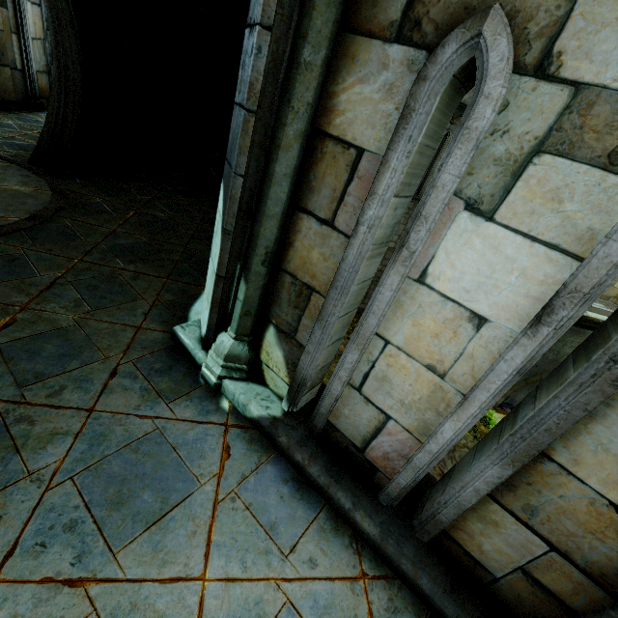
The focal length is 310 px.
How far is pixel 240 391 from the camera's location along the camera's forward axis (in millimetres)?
2543

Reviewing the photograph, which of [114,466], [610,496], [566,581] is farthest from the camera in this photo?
[114,466]

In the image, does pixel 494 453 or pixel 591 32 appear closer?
pixel 591 32

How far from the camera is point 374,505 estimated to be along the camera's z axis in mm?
2117

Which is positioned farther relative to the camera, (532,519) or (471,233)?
(532,519)

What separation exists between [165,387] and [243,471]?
3.07 feet

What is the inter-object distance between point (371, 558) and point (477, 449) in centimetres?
98

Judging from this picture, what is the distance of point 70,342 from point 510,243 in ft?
10.4

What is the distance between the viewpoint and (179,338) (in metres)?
2.85

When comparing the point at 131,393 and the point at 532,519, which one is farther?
the point at 131,393

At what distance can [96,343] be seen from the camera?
8.71ft

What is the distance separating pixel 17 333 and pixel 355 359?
271 centimetres

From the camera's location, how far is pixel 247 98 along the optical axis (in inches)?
68.9

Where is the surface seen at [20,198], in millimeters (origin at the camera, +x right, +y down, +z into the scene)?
(-3873, -1486, 4152)

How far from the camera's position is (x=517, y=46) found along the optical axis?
1.17 meters

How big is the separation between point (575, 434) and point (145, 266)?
4154mm

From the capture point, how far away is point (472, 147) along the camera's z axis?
1300 millimetres

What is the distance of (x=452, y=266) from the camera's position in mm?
1510

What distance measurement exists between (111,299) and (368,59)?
3034mm

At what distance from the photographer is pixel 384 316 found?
1803 millimetres

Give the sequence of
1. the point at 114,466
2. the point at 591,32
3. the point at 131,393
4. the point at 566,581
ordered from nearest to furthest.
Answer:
the point at 591,32 → the point at 566,581 → the point at 114,466 → the point at 131,393

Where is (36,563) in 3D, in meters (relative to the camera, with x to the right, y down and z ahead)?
(-1.33, 1.24, 1.51)

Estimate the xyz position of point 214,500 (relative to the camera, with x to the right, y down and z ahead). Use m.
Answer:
(-0.60, 1.22, 1.97)
